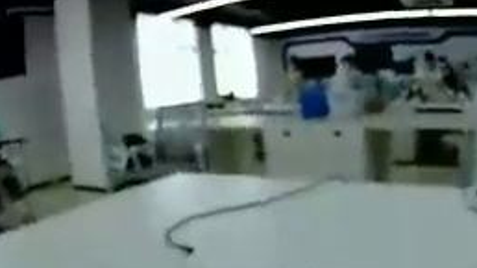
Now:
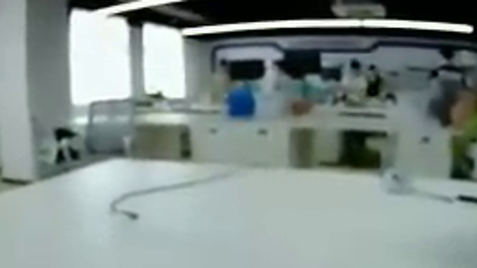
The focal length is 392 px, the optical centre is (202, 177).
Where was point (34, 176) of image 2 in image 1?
[106, 184]
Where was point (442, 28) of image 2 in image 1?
out of view
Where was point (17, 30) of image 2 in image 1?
[81, 38]
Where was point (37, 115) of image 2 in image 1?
[106, 122]
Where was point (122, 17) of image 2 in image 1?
[189, 19]
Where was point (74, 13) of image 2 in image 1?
[140, 18]
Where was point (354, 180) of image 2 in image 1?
[432, 195]
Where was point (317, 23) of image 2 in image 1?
[384, 15]
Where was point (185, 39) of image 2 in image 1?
[255, 38]
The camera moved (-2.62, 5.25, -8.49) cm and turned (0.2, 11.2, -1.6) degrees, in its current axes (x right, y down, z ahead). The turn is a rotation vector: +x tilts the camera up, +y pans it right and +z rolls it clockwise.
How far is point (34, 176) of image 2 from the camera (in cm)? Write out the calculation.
Match in image 1: (106, 184)
Lens distortion: too large to triangulate
Depth by eye ~ 392.6 cm
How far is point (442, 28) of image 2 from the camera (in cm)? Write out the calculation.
Match in image 1: out of view, so can't triangulate
Depth by eye ~ 415.0 cm
